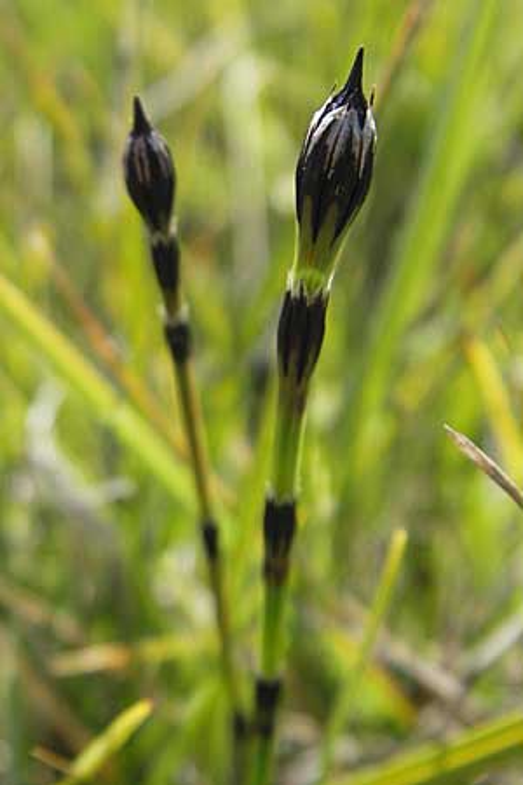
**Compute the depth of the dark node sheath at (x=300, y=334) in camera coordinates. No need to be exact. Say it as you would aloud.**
Twelve centimetres.

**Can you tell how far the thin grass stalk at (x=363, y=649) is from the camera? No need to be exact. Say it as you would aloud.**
Sixteen centimetres.

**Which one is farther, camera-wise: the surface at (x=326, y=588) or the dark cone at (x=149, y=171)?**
The surface at (x=326, y=588).

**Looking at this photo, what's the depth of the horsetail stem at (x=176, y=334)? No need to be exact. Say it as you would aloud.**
Fourteen centimetres.

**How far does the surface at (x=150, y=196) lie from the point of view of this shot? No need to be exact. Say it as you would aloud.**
Thirteen centimetres.

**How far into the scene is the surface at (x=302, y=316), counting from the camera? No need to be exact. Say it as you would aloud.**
Twelve centimetres.

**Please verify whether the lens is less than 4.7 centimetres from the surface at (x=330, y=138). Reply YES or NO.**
NO.

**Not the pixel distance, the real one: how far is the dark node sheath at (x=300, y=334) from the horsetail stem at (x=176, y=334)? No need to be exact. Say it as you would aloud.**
Three centimetres.

